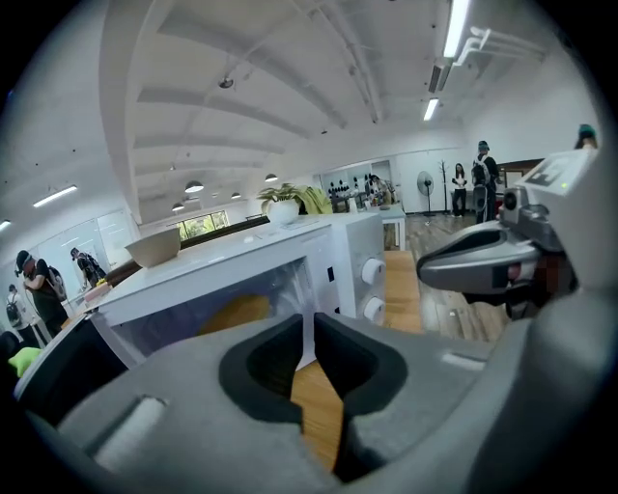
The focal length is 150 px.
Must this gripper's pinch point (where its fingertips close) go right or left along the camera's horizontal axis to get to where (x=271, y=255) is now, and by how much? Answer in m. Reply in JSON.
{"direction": "left", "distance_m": 0.050}

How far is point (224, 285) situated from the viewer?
14.8 centimetres

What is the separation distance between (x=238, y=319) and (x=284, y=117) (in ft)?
16.43

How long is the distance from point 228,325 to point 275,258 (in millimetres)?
231

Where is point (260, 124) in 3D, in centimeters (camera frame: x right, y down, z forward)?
(-138.9, -347.1, 345.6)

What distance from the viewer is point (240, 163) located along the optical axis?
5300 mm

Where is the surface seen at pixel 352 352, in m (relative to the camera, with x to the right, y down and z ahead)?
(0.023, 0.056, 0.063)

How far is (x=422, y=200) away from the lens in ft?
13.25

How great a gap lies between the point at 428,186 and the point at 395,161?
53.21 inches

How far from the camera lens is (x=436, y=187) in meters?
3.63

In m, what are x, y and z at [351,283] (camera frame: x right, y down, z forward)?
(0.061, 0.056, 0.200)

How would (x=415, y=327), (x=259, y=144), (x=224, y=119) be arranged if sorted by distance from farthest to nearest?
1. (x=259, y=144)
2. (x=224, y=119)
3. (x=415, y=327)

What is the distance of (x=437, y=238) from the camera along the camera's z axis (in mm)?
2295

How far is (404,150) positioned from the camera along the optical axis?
3.78 m

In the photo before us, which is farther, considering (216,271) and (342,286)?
(342,286)

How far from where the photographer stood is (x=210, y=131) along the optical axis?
294.0cm

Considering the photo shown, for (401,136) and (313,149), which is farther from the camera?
(313,149)

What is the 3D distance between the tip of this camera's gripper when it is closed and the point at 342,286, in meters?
0.12

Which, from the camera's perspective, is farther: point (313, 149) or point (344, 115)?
point (313, 149)

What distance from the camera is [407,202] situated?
14.186ft

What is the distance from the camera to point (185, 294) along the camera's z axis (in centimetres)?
12.8

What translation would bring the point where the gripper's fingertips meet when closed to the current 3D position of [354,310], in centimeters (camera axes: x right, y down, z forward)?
(6.5, 5.0, 10.1)

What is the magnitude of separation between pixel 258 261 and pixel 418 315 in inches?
14.62

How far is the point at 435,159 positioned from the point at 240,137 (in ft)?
20.15

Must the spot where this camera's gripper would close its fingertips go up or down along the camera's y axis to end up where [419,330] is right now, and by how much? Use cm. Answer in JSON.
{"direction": "down", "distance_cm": 13.3}

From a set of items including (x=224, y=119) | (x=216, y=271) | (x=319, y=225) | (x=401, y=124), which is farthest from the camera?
(x=401, y=124)

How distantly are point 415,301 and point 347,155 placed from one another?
18.467 ft
